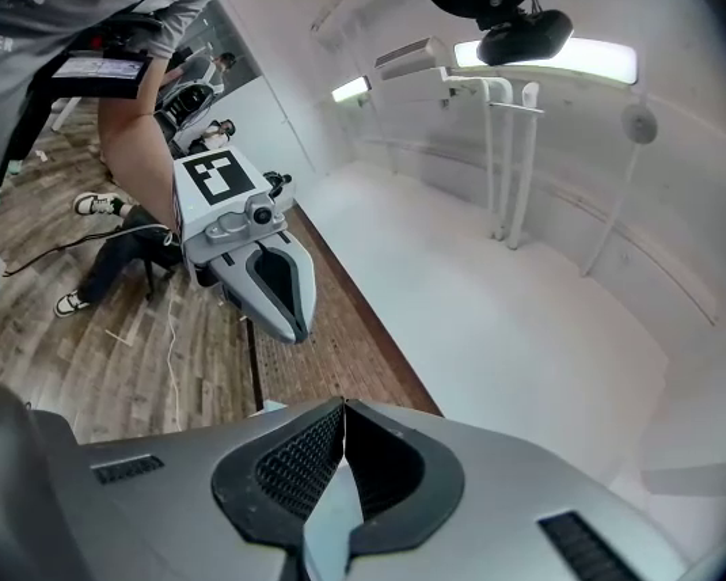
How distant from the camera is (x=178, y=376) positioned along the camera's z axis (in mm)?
1013

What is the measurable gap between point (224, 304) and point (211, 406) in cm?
127.1

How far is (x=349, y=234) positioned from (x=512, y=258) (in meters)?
1.752

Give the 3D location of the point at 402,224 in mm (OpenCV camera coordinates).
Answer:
(445, -736, 2258)

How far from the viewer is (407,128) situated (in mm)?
2343

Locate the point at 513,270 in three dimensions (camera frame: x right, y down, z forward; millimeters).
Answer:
(1205, -164, 1474)

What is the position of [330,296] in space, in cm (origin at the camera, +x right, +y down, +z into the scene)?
(-34.1, 6.4, 213.8)

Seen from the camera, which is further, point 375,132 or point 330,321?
point 375,132

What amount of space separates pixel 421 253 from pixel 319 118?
372.0cm

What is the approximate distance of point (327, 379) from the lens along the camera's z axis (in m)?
1.581

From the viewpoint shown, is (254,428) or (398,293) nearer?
(254,428)

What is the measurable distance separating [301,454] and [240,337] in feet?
7.889

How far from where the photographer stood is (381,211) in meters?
2.578

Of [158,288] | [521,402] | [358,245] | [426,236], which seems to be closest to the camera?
[521,402]

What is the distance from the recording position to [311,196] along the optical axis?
374.7cm

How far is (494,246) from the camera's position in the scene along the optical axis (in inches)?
65.88

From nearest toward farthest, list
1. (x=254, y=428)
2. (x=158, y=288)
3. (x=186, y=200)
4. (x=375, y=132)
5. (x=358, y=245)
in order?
(x=254, y=428), (x=186, y=200), (x=158, y=288), (x=358, y=245), (x=375, y=132)

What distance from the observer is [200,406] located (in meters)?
1.041

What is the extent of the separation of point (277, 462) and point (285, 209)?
188.63 inches

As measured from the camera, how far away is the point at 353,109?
3.005m

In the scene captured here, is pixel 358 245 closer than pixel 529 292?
No

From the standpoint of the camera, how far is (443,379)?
3.924ft

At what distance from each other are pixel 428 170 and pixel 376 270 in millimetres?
1666
